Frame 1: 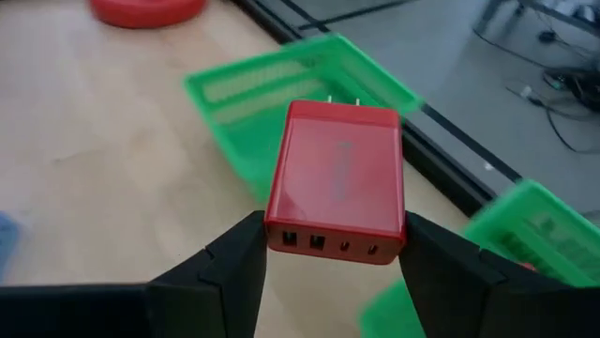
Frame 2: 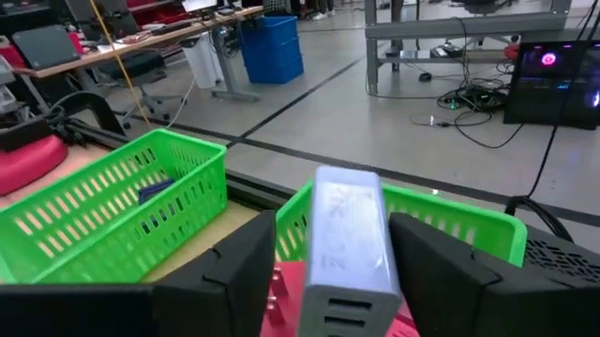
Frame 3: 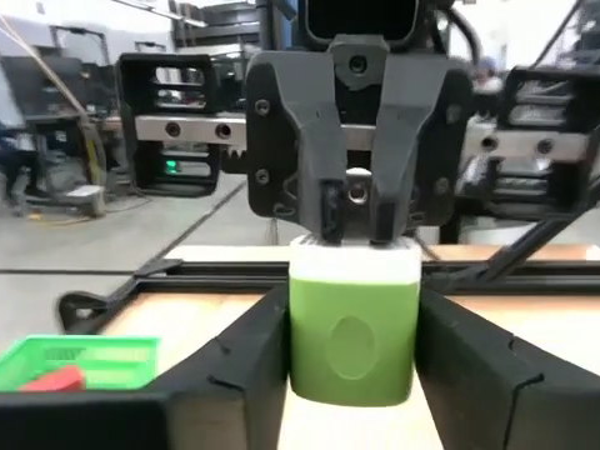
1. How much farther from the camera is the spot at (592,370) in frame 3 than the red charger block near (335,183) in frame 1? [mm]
275
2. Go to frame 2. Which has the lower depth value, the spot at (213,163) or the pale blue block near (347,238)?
pale blue block near (347,238)
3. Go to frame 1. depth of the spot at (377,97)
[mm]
261
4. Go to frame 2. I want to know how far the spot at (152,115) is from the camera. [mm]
2976
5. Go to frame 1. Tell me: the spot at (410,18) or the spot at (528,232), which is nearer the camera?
spot at (528,232)
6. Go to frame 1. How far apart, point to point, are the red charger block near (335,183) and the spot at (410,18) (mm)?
2542
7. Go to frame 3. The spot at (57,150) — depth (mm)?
4233
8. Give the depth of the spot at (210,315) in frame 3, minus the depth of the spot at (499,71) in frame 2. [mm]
-1811
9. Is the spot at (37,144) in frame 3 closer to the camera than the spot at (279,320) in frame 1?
No.
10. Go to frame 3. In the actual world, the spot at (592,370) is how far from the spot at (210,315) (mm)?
433
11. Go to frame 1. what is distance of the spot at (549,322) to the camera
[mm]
47
